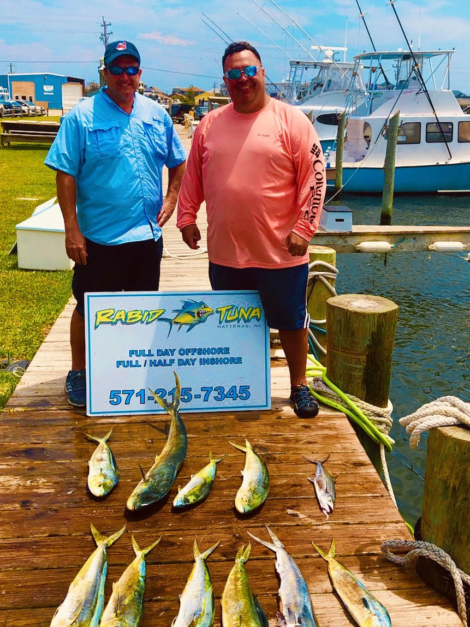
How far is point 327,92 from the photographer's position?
2487cm

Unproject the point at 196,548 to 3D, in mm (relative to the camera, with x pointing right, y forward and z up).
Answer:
(-149, 2319, -907)

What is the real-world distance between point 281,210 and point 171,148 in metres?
0.85

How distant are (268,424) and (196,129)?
1711 millimetres

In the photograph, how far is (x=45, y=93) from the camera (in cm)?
7841

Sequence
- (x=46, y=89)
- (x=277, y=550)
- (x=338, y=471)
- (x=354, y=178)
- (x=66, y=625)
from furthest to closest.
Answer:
(x=46, y=89)
(x=354, y=178)
(x=338, y=471)
(x=277, y=550)
(x=66, y=625)

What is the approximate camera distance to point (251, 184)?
302cm

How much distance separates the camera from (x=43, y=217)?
732cm

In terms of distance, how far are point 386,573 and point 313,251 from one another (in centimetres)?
398

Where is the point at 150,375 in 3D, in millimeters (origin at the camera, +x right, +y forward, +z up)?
(-486, 3453, -354)

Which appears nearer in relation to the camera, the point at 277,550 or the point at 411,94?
the point at 277,550

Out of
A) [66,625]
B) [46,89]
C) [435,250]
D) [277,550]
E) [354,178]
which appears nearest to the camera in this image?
[66,625]

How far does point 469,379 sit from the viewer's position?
695 cm

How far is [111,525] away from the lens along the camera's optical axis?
8.32ft

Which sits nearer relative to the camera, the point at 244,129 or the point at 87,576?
the point at 87,576

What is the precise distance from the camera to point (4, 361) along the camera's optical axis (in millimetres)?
5014

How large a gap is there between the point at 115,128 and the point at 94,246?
64 cm

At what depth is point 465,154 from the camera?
20.2 meters

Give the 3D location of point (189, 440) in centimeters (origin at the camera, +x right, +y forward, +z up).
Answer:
(-24, 320, -68)

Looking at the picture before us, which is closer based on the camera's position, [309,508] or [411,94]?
[309,508]

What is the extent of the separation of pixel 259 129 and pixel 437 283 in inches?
353

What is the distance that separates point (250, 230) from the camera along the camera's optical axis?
311cm

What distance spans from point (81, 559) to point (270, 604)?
0.75 metres
